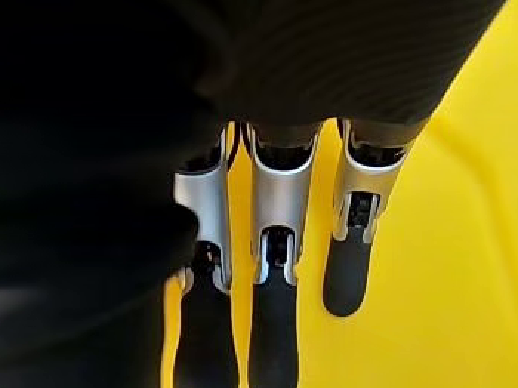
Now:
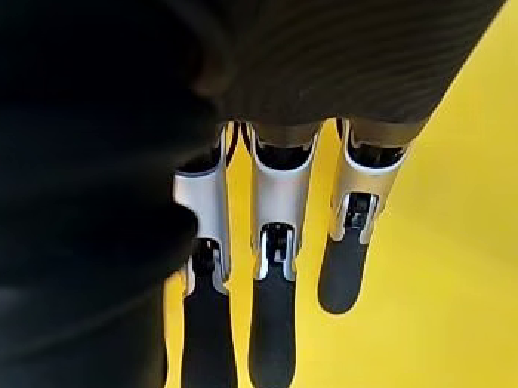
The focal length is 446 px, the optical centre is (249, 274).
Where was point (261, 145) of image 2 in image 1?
on the gripper
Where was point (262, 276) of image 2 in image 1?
moved
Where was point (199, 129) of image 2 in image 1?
on the gripper
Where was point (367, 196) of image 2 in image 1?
on the gripper
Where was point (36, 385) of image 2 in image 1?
on the gripper
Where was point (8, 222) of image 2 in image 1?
on the gripper
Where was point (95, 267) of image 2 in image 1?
on the gripper
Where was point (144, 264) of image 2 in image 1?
on the gripper
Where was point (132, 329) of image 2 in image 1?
on the gripper
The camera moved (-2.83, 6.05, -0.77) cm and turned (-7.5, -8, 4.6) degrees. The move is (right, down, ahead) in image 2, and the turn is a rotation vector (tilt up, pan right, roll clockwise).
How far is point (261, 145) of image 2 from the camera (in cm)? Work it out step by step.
Same point in image 1: it moves with the camera, so can't triangulate
Depth ~ 11.2 cm
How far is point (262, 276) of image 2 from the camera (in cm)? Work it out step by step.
Same point in image 1: it moved, so can't triangulate
Depth ~ 14.1 cm
